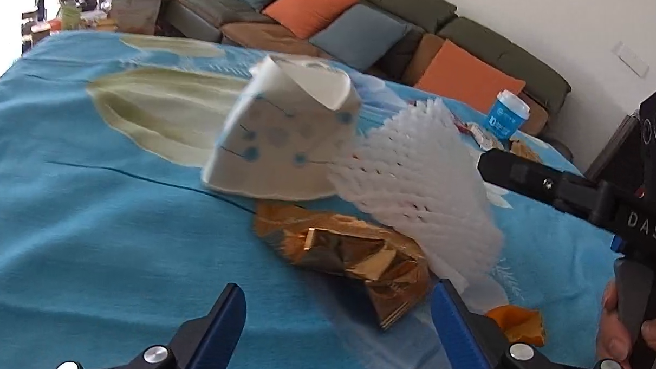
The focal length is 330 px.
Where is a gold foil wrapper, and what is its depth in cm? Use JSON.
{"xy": [363, 257], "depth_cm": 15.7}
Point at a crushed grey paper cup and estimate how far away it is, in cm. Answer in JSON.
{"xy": [281, 137], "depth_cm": 17.1}
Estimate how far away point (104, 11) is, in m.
0.745
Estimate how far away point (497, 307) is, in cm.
18.1
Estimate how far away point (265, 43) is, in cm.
136.0
